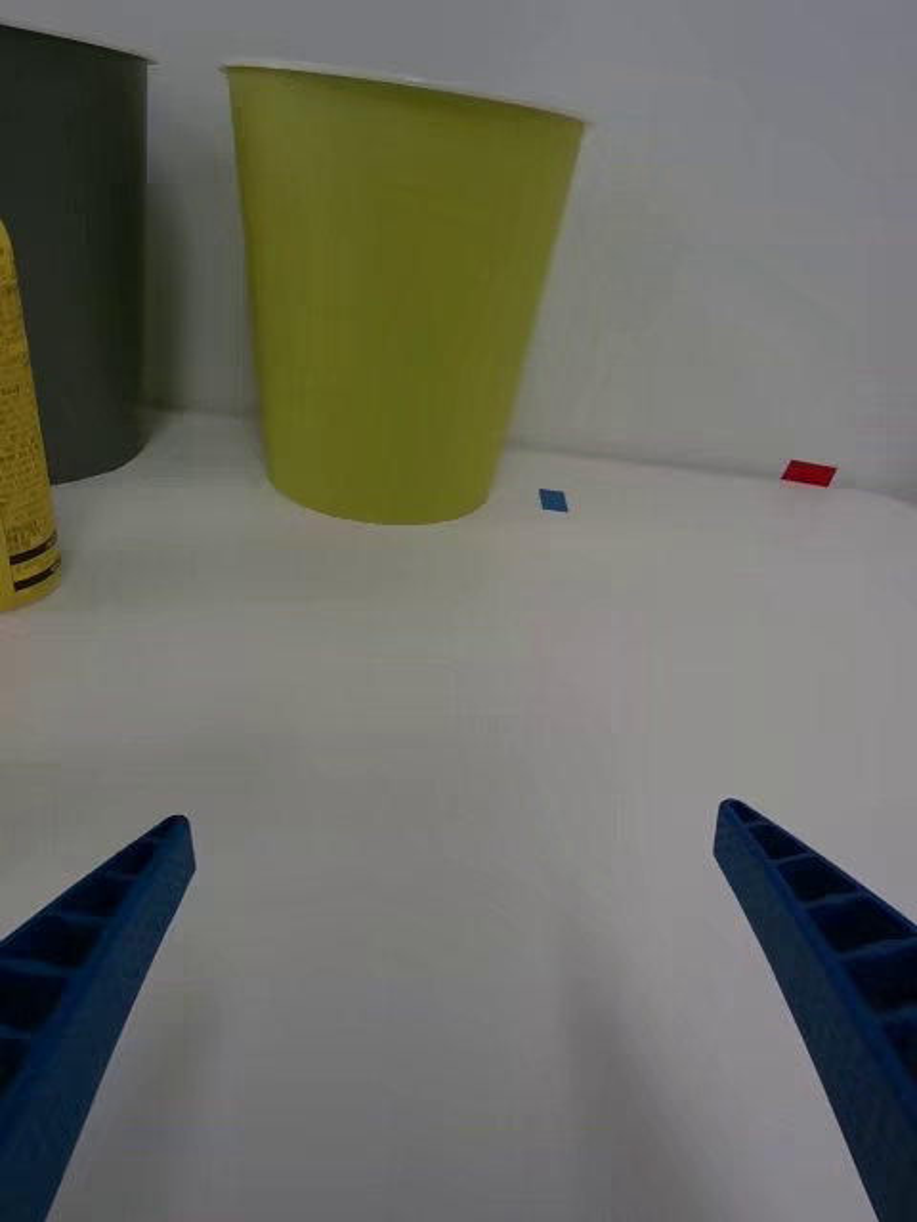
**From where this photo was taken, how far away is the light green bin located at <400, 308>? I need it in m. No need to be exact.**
0.40

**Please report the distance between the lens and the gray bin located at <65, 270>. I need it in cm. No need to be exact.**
40

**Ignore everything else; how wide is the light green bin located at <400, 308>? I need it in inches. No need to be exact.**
7

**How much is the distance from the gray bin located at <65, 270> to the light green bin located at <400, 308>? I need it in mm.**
181

